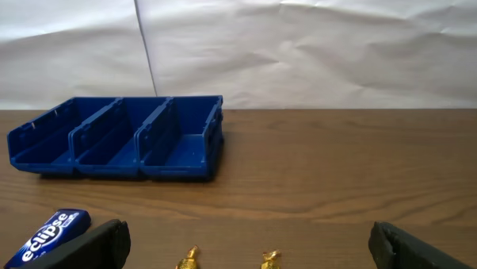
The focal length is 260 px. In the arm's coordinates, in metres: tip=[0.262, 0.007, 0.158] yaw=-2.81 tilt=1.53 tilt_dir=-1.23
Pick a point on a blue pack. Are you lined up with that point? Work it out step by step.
Blue pack: pixel (69, 223)
Where the gripper would land if lowered straight down: below the image
Gap right in the image ≈ -0.221 m
Gap up in the image ≈ 0.133 m
Image right, in the arm's axes = (cos(yaw), sin(yaw)) = (cos(-2.81), sin(-2.81)) = (-0.946, -0.326)
Image up, in the arm's axes = (-sin(yaw), cos(yaw)) = (0.326, -0.946)
Move = gap right · image right + gap up · image up = -0.221 · (-0.946, -0.326) + 0.133 · (0.326, -0.946) = (0.252, -0.054) m
Goal = tip + move = (0.262, 0.007) + (0.252, -0.054) = (0.514, -0.047) m
Length of the move = √(0.252² + (-0.054)²) = 0.258 m
Lined up (within 0.02 m)? 0.258 ≥ 0.02, so no
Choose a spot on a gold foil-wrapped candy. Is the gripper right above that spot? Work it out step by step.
Gold foil-wrapped candy: pixel (270, 267)
Where the gripper would land if lowered straight down: below the image
Gap right in the image ≈ 0.009 m
Gap up in the image ≈ 0.092 m
Image right, in the arm's axes = (cos(yaw), sin(yaw)) = (cos(-2.81), sin(-2.81)) = (-0.946, -0.326)
Image up, in the arm's axes = (-sin(yaw), cos(yaw)) = (0.326, -0.946)
Move = gap right · image right + gap up · image up = 0.009 · (-0.946, -0.326) + 0.092 · (0.326, -0.946) = (0.021, -0.090) m
Goal = tip + move = (0.262, 0.007) + (0.021, -0.090) = (0.283, -0.083) m
Length of the move = √(0.021² + (-0.090)²) = 0.092 m
Lined up (within 0.02 m)? 0.092 ≥ 0.02, so no
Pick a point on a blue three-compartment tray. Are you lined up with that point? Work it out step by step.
Blue three-compartment tray: pixel (106, 136)
Where the gripper would land if lowered straight down: below the image
Gap right in the image ≈ -0.258 m
Gap up in the image ≈ 0.304 m
Image right, in the arm's axes = (cos(yaw), sin(yaw)) = (cos(-2.81), sin(-2.81)) = (-0.946, -0.326)
Image up, in the arm's axes = (-sin(yaw), cos(yaw)) = (0.326, -0.946)
Move = gap right · image right + gap up · image up = -0.258 · (-0.946, -0.326) + 0.304 · (0.326, -0.946) = (0.343, -0.203) m
Goal = tip + move = (0.262, 0.007) + (0.343, -0.203) = (0.605, -0.196) m
Length of the move = √(0.343² + (-0.203)²) = 0.399 m
Lined up (within 0.02 m)? 0.399 ≥ 0.02, so no
